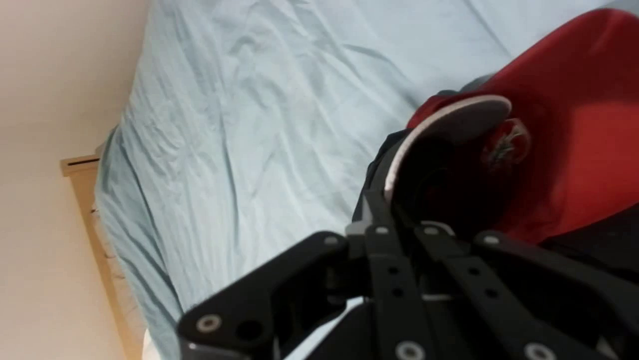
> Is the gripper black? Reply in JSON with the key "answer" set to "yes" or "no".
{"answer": "yes"}
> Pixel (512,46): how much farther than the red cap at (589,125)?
8.5 cm.
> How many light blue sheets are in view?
There is one light blue sheet.
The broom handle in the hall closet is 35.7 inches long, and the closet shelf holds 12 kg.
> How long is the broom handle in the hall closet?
The broom handle is 35.7 inches long.
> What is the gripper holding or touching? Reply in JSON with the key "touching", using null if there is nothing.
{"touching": "a red and dark item with a curved white edge"}
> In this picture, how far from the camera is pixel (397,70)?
42.8 cm.
